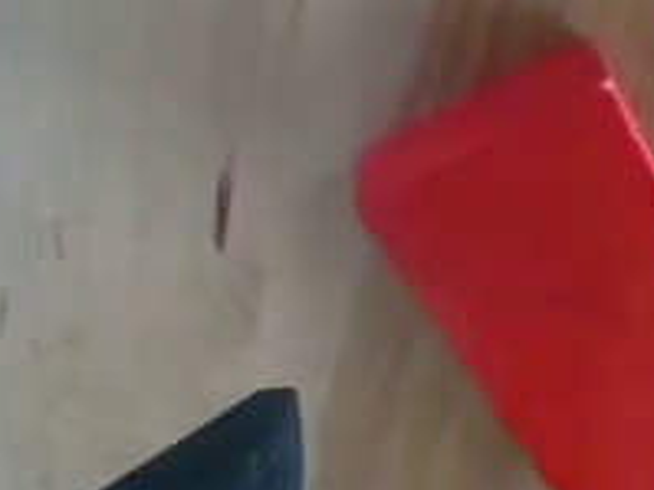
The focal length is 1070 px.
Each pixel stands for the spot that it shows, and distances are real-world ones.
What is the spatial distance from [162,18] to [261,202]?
0.081ft

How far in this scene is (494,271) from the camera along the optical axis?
117mm

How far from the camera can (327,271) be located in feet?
0.44

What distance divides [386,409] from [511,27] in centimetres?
5.5

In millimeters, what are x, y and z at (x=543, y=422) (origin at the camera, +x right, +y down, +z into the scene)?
(27, 22, 127)

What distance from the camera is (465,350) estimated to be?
123 mm

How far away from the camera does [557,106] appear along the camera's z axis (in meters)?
0.11

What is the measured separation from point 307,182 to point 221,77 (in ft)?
0.05

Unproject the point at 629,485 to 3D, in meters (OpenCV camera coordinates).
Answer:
(0.038, 0.030, 0.131)

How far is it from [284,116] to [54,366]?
0.155 feet

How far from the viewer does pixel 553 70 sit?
0.12 metres

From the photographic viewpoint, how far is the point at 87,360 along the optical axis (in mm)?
143

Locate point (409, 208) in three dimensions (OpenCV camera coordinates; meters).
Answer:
(0.009, -0.004, 0.115)

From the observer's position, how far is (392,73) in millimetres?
122

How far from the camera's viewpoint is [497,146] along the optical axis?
111 millimetres

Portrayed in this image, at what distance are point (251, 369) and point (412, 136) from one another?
0.04m

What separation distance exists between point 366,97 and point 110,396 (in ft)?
0.18

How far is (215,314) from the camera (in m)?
0.14
